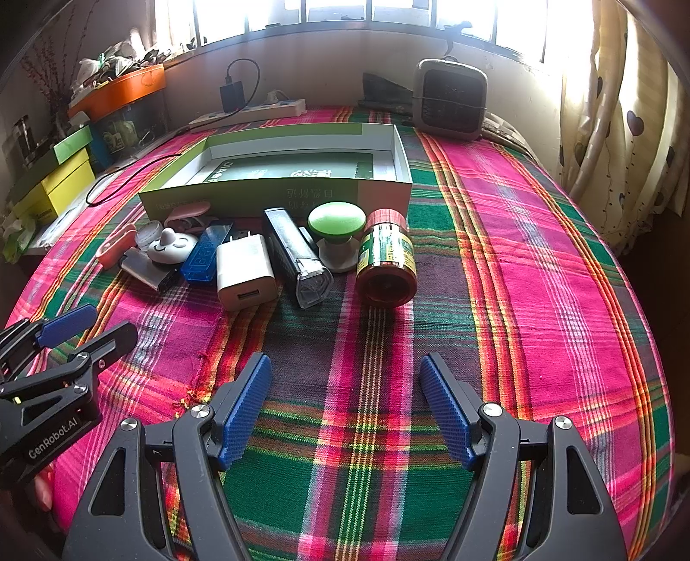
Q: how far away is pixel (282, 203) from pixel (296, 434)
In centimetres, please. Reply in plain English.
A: The segment joining pixel (296, 434) and pixel (282, 203) has a length of 15.6 centimetres.
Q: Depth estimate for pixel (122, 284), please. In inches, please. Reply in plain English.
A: The z-distance from the camera to pixel (122, 284) is 6.2 inches.
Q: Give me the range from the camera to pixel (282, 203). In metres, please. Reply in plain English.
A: Pixel (282, 203) is at a depth of 0.188 metres.
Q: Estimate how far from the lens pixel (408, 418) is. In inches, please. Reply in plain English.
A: The camera is separated from pixel (408, 418) by 4.2 inches.
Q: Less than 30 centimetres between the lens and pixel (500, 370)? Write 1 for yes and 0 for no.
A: 1
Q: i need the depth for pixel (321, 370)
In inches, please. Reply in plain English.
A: Pixel (321, 370) appears at a camera distance of 4.8 inches.
